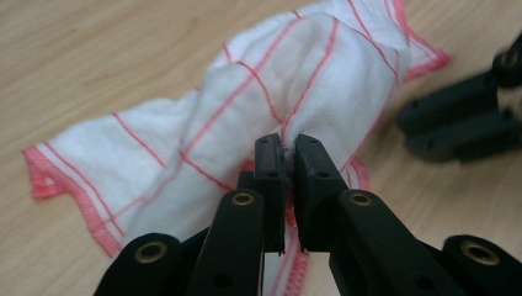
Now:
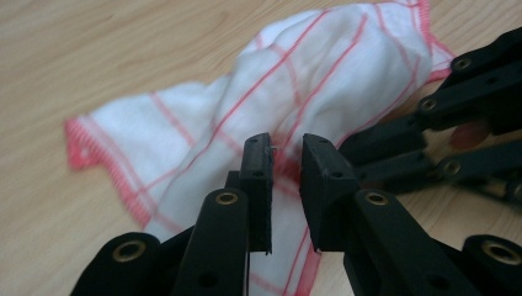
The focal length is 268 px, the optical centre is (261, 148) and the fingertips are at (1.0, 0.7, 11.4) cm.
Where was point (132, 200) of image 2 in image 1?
[101, 229]
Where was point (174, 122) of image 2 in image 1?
[141, 144]
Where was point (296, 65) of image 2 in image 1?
[267, 81]
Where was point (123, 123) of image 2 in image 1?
[87, 147]
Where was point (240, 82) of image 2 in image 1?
[208, 101]
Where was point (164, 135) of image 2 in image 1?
[132, 157]
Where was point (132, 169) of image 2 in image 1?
[100, 196]
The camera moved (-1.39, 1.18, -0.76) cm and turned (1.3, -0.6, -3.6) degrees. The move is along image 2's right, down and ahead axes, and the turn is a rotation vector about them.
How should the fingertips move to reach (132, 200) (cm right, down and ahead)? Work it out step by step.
Same point in image 1: (101, 229)
Lens distortion: small
With the camera's turn undone = (101, 229) rotated by (-1.3, 0.6, 3.6) degrees = (99, 225)
Disparity in x = 99 − 132 = -33 px
Pixels from centre = 99 − 261 = -162 px
Depth = (focal length × move right − pixels from centre × move ahead) ÷ disparity = (268 × (-1.39) − (-162) × (-0.76)) ÷ (-33) = (-372.52 − 123.12) ÷ (-33) = -495.64 ÷ (-33) = 15.0 cm
Right of the camera = (x − centre x) × depth ÷ focal length = (132 − 261) × 15.0 ÷ 268 = -7.2 cm
Down from the camera = (y − centre y) × depth ÷ focal length = (200 − 148) × 15.0 ÷ 268 = 2.9 cm
Offset = (right, down, depth) − fingertips = (-7.2, 2.9, 15.0) − (1.0, 0.7, 11.4) = (-8.2, 2.2, 3.6) cm
Between the fingers? no
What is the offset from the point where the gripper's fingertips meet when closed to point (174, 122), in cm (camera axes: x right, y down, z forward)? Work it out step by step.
Same point in image 1: (141, 144)
Lens distortion: small
With the camera's turn undone = (141, 144) rotated by (-1.3, 0.6, 3.6) degrees = (145, 143)
Disparity in x = 145 − 174 = -29 px
Pixels from centre = 145 − 261 = -116 px
Depth = (focal length × move right − pixels from centre × move ahead) ÷ disparity = (268 × (-1.39) − (-116) × (-0.76)) ÷ (-29) = (-372.52 − 88.16) ÷ (-29) = -460.68 ÷ (-29) = 15.9 cm
Right of the camera = (x − centre x) × depth ÷ focal length = (174 − 261) × 15.9 ÷ 268 = -5.2 cm
Down from the camera = (y − centre y) × depth ÷ focal length = (122 − 148) × 15.9 ÷ 268 = -1.5 cm
Offset = (right, down, depth) − fingertips = (-5.2, -1.5, 15.9) − (1.0, 0.7, 11.4) = (-6.2, -2.2, 4.5) cm
Between the fingers? no
